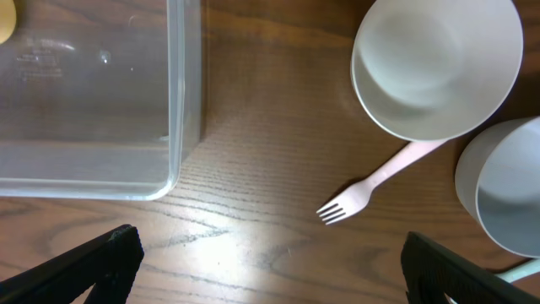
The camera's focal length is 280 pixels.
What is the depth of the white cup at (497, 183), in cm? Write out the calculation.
Actual span ≈ 10.1 cm
Endpoints: (497, 124), (497, 242)
Span in the image = 242 − 124 = 118 px
Depth = focal length × actual span / span in the image = 280 × 10.1 / 118 = 24.0 cm
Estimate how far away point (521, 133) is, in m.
0.248
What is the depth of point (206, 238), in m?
0.278
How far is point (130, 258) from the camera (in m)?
0.090
